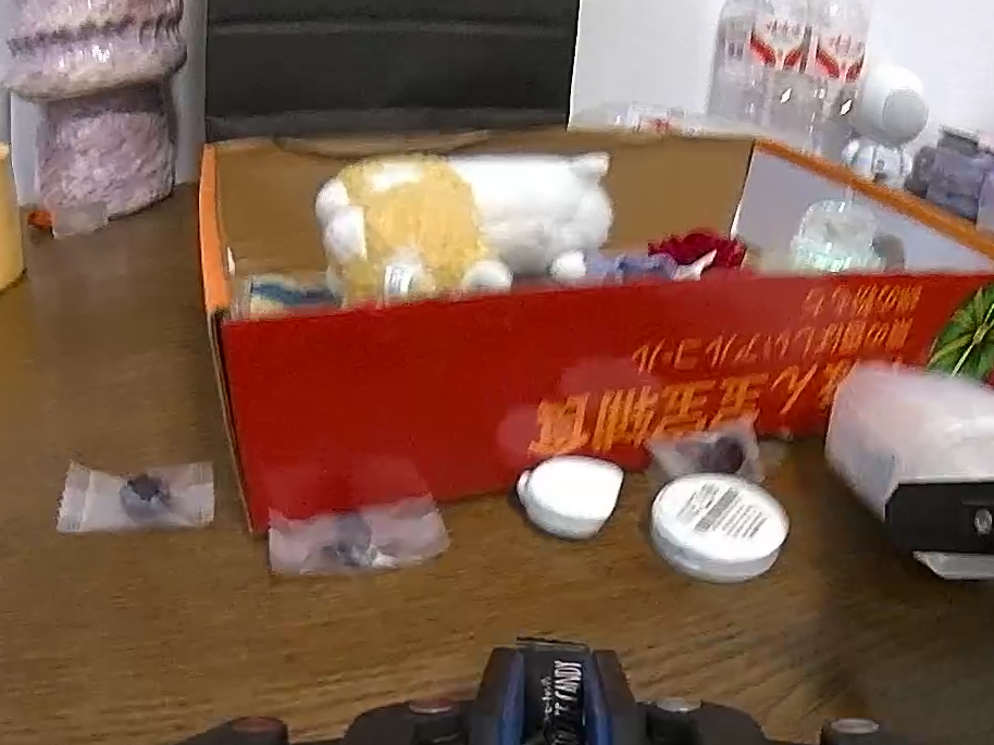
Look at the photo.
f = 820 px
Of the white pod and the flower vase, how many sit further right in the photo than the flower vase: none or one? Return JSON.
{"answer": "one"}
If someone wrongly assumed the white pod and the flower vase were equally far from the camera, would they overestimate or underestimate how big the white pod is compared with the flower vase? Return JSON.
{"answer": "overestimate"}
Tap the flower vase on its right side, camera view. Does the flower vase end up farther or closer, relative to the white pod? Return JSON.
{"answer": "farther"}
